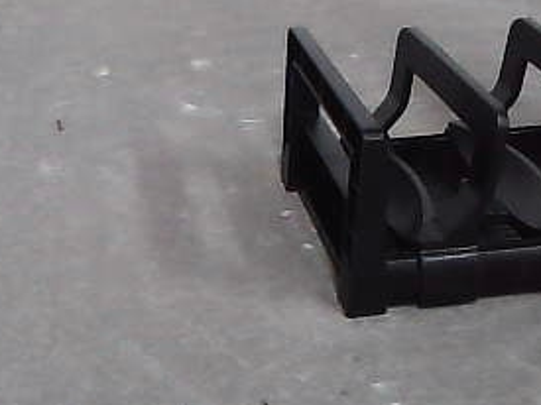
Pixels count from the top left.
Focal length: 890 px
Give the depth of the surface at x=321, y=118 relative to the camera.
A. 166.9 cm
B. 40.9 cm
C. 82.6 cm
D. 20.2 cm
B
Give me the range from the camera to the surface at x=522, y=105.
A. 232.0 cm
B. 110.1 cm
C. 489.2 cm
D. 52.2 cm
D
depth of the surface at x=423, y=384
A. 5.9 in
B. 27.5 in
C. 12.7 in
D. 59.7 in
C
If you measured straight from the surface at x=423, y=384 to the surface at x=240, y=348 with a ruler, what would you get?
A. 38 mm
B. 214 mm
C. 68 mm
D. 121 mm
C
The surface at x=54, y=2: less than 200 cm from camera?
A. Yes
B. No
A
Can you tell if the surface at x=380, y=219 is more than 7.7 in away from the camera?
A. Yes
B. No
A
